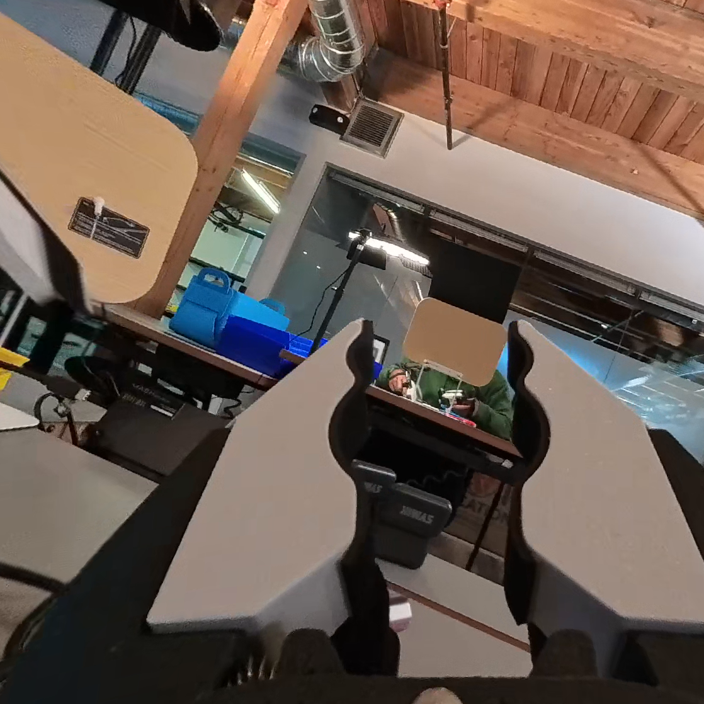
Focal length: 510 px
[request] What's the depth to pixel column 696, row 512?
A: 1.7 in
B: 2.7 in
[reply] B
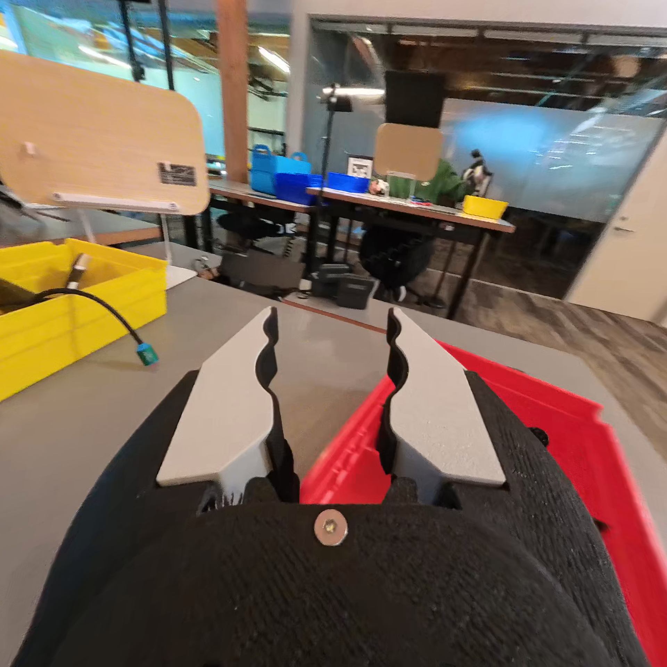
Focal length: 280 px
[request] What's the depth to pixel column 232, row 4?
A: 57.2 in
B: 198.2 in
C: 131.0 in
D: 86.6 in
[reply] D
